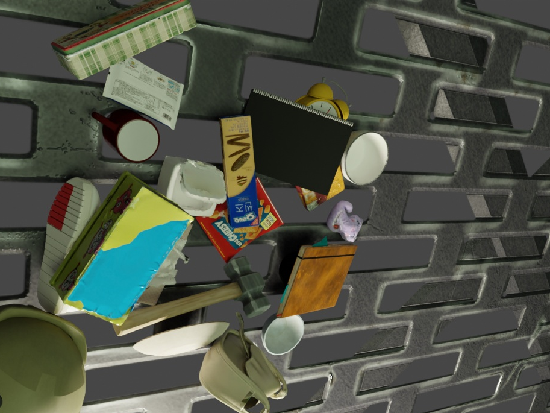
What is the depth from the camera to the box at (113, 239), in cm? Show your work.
Edges: (157, 192), (76, 309)
Actual size parallel to the image plane ~ 22.9 cm
Size in the image = sqrt((157 - 76)**2 + (309 - 192)**2) = 142 px
Focal length ~ 550 px
Distance from the camera = focal length * actual size / size in the image = 550 * 22.9 / 142 = 88.7 cm
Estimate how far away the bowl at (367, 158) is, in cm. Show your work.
Edges: (364, 131), (364, 185)
Actual size parallel to the image plane ~ 11.4 cm
Size in the image = 185 - 131 = 54 px
Distance from the camera = focal length * actual size / size in the image = 550 * 11.4 / 54 = 116.1 cm
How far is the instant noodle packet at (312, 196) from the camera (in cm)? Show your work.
Edges: (301, 199), (343, 180)
Actual size parallel to the image plane ~ 9.7 cm
Size in the image = sqrt((343 - 301)**2 + (199 - 180)**2) = 46 px
Distance from the camera = focal length * actual size / size in the image = 550 * 9.7 / 46 = 116.0 cm
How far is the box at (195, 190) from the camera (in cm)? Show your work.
Edges: (156, 186), (225, 186)
Actual size parallel to the image plane ~ 12.2 cm
Size in the image = 225 - 156 = 69 px
Distance from the camera = focal length * actual size / size in the image = 550 * 12.2 / 69 = 97.2 cm
